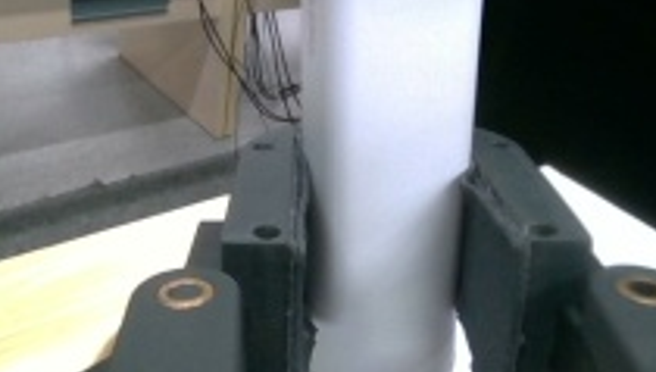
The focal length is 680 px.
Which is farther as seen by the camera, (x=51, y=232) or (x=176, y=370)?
(x=51, y=232)

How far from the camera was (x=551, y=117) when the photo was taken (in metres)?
1.195

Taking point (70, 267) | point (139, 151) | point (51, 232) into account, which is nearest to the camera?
point (70, 267)

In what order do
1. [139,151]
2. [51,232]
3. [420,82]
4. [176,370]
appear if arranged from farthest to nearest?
[139,151] > [51,232] > [420,82] > [176,370]

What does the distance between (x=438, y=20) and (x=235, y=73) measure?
154.8 cm

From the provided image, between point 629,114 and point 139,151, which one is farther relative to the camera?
point 139,151

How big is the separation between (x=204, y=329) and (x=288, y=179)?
3.1cm

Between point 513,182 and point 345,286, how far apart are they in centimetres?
2.7

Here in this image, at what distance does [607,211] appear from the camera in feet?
1.557

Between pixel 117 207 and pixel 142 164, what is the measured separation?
0.568 feet

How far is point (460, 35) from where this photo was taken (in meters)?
0.085

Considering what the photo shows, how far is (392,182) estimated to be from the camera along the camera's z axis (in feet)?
0.294

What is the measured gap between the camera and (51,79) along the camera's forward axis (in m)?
1.828

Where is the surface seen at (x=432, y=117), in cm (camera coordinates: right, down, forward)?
(1.3, -0.9, 8.8)

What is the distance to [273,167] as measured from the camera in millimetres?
95

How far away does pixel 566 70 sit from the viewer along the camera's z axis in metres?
1.141

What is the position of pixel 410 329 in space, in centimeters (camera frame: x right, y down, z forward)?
(1.1, 2.0, 9.6)

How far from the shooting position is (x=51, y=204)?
1.377 metres

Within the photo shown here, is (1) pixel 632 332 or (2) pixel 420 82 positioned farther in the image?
(2) pixel 420 82

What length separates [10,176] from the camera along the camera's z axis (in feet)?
4.703

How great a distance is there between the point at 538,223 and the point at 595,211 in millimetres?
425

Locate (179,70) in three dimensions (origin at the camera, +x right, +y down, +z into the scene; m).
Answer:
(-0.387, -0.302, 1.741)
